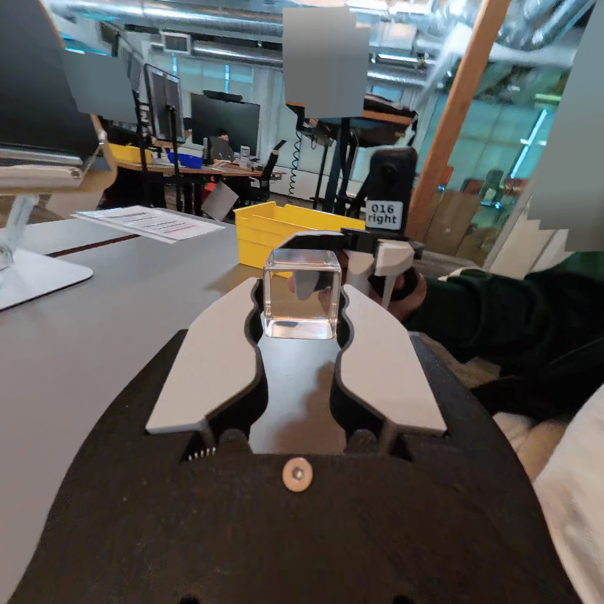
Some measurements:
what depth is point 405,578 at

0.04 metres, roughly.

I need to know which is nearer the camera, point 438,164 or point 433,17.

Point 438,164 is closest.

Give me the difference in range between point 415,36 and point 170,131, the first being farther.

2.32 metres, approximately.

If you measured straight from point 438,164 to point 170,131 with a ruler, what would you get?

About 2.30 metres.

